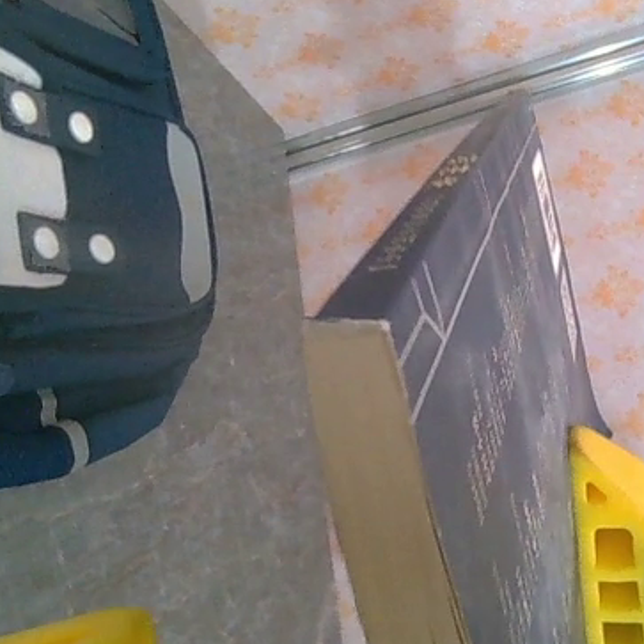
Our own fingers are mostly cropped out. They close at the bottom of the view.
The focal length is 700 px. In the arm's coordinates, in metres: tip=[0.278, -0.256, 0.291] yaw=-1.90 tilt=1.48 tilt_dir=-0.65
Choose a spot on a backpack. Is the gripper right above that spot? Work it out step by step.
Backpack: pixel (38, 251)
Where the gripper would land: (425, 625)
Offset right in the picture ~ 0.027 m (measured parallel to the ground, though from here the point appears left of the landing spot)
Offset up in the picture ~ 0.203 m
Picture right, in the arm's axes = (cos(yaw), sin(yaw)) = (cos(-1.90), sin(-1.90)) = (-0.323, -0.946)
Picture up, in the arm's axes = (-sin(yaw), cos(yaw)) = (0.946, -0.323)
Move = offset right * picture right + offset up * picture up = 0.027 * (-0.323, -0.946) + 0.203 * (0.946, -0.323) = (0.183, -0.091) m
New position = tip + move = (0.278, -0.256) + (0.183, -0.091) = (0.461, -0.347) m
Length of the move = sqrt(0.183**2 + (-0.091)**2) = 0.204 m
Lined up (within 0.02 m)? 0.204 >= 0.02, so no
